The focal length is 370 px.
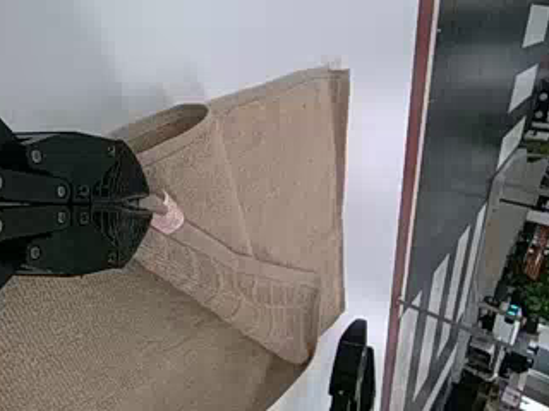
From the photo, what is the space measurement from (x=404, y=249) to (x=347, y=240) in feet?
10.132

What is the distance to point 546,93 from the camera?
26.227 ft

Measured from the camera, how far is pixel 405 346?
4152 mm

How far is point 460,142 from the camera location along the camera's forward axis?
13.145 feet

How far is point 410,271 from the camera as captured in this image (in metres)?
3.713

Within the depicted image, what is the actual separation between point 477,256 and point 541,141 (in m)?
3.045

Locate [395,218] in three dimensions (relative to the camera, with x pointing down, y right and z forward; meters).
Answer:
(0.021, 0.201, 0.618)

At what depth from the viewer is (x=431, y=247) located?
408.3 cm

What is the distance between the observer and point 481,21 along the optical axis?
352.7 cm

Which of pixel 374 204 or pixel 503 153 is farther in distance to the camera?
pixel 503 153

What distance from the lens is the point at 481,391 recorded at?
8483 millimetres

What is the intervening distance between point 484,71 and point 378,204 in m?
4.371

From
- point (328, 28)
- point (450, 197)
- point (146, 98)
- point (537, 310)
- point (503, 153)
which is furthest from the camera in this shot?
point (537, 310)

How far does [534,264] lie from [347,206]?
1209.4 centimetres

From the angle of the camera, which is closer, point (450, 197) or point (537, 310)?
point (450, 197)

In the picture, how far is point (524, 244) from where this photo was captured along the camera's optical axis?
1124.3 cm

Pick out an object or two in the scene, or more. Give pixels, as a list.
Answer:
- brown towel (278, 172)
- tag (170, 213)

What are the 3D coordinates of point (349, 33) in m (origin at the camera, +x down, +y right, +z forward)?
(-0.190, 0.082, 0.407)
